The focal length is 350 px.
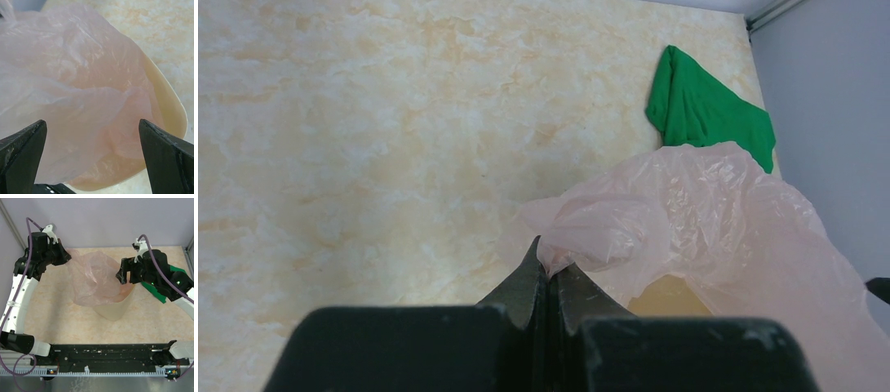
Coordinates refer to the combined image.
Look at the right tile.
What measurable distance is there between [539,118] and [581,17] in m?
0.210

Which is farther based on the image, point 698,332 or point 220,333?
point 220,333

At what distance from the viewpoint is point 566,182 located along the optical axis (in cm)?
54.7

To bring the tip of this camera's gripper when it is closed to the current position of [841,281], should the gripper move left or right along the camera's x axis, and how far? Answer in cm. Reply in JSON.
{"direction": "right", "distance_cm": 23.9}

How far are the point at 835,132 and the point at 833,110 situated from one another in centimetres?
4.5

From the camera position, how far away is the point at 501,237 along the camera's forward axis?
1.619ft

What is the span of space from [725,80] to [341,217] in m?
0.738

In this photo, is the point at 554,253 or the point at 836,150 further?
the point at 836,150

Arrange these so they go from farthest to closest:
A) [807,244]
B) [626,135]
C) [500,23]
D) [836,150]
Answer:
[836,150] → [626,135] → [500,23] → [807,244]

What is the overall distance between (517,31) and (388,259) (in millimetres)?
386

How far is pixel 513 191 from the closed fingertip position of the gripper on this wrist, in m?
0.366

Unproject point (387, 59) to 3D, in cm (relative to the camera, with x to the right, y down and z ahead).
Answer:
(-21.7, -18.1, 46.5)

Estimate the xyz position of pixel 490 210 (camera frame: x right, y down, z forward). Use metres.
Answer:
(-0.082, 0.020, 0.494)

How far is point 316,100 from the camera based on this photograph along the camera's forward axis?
0.426m

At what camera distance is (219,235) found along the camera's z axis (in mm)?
371

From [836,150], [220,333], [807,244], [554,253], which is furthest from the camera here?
[836,150]

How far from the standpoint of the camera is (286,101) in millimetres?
413

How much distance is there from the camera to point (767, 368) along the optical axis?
3.2 cm

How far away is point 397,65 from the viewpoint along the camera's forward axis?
1.543 ft

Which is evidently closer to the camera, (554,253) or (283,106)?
(554,253)

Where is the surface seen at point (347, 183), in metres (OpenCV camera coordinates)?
(-0.246, -0.015, 0.426)

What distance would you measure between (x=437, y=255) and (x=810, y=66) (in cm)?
83.8

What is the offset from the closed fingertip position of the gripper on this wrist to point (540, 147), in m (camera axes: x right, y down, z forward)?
(-0.014, -0.093, 0.388)

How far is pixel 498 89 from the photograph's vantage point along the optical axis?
0.523 m

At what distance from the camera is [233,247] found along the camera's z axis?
0.374 metres

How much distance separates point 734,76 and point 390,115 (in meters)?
0.684

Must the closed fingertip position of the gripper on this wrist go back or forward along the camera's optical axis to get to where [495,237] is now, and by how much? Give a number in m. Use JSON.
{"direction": "forward", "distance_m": 0.342}
